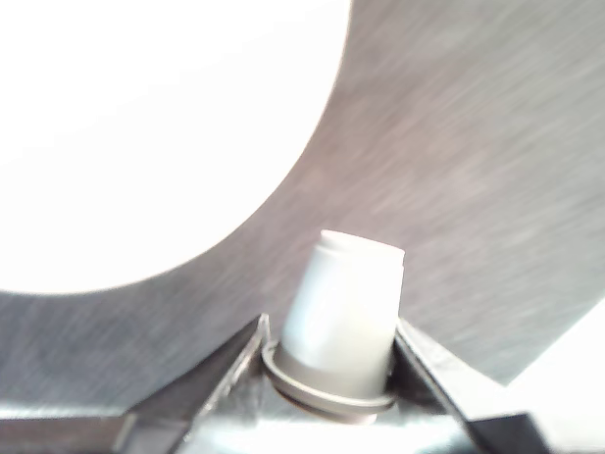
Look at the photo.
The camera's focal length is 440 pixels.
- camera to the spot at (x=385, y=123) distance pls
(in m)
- That's 0.187 metres.
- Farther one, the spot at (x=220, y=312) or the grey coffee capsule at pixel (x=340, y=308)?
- The spot at (x=220, y=312) is deeper.
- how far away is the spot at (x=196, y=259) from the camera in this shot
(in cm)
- Estimated at 17.4 centimetres.
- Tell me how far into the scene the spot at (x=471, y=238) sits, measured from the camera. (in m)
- I'd estimate 0.212 metres.
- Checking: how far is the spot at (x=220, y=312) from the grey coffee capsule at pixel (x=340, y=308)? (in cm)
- They're about 8.6 centimetres apart.
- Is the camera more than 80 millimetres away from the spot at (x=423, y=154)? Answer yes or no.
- Yes.
